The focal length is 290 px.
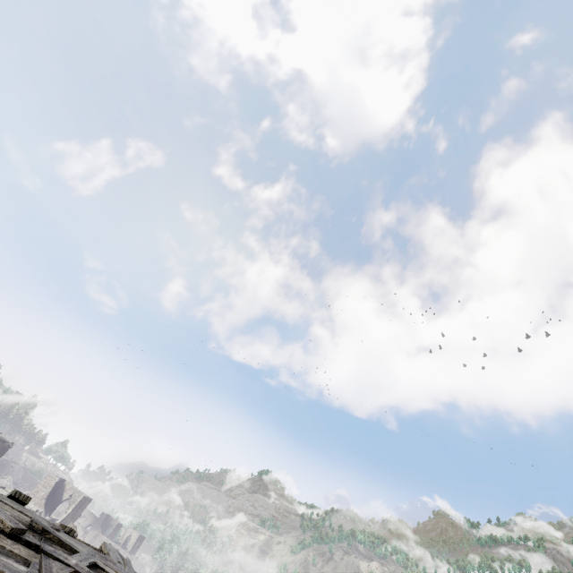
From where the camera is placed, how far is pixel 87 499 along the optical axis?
44.9 metres

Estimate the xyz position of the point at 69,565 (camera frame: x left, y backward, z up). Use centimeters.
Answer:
(409, -540, -526)

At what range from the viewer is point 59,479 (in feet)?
142

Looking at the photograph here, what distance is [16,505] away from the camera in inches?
266

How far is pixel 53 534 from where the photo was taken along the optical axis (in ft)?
20.4

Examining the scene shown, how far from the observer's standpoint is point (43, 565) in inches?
191

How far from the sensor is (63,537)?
645 centimetres

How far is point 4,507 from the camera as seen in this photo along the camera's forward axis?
636 centimetres

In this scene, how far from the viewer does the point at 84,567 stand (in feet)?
18.7

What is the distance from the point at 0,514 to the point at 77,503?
53407 millimetres

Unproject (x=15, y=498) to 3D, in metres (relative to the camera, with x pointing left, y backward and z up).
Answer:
(6.63, -7.01, -5.18)

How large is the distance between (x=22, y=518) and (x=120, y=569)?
290 centimetres

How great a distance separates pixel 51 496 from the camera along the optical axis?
45531 mm

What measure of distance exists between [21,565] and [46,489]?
179 feet

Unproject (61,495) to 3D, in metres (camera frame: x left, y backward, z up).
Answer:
(36.08, -45.91, -33.50)
